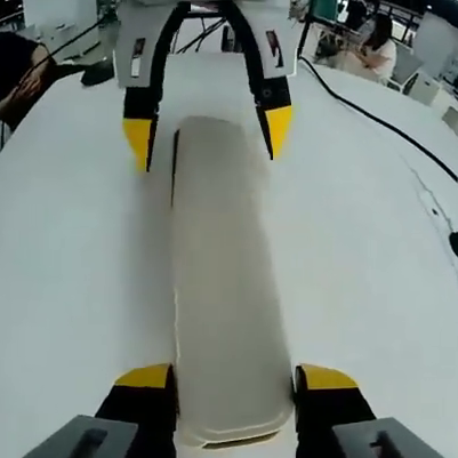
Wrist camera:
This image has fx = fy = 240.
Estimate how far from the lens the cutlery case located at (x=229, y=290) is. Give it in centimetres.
12.0
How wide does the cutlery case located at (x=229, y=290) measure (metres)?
0.052
